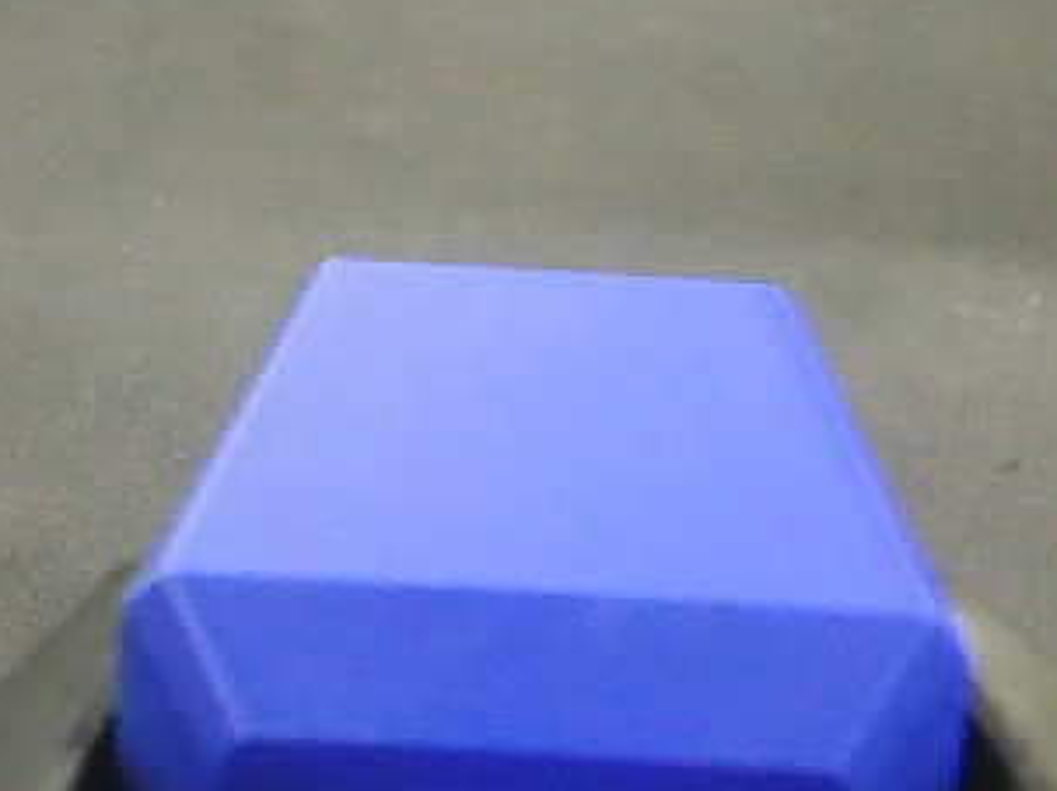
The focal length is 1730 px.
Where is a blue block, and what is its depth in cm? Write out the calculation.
Pixel: (537, 624)
Endpoints: (119, 715), (969, 691)
Span in the image = √((969 − 119)² + (715 − 691)²) = 850 px
Physical span ≈ 4.6 cm
Distance from the camera = focal length × physical span / span in the image = 1730 × 4.6 / 850 = 9.4 cm
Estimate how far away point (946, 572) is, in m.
0.502
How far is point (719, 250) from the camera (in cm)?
66.0
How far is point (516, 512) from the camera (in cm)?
10.1
